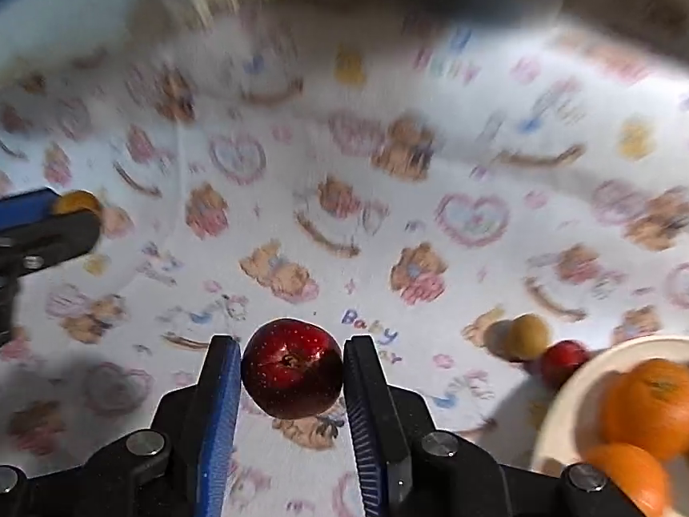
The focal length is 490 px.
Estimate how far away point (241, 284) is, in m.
0.275
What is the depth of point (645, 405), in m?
0.156
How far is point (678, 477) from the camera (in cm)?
15.0
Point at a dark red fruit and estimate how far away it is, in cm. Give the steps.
Location: (294, 370)
Opposite edges: (291, 318), (291, 419)
Size in pixels = 419 − 318 = 101 px
Actual size ≈ 2.7 cm
Depth = focal length × actual size ÷ size in pixels = 490 × 2.7 ÷ 101 = 13.1 cm
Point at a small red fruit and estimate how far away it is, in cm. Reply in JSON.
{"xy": [564, 362], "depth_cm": 20.6}
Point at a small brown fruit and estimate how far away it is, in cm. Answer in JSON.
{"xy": [526, 336], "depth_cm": 22.1}
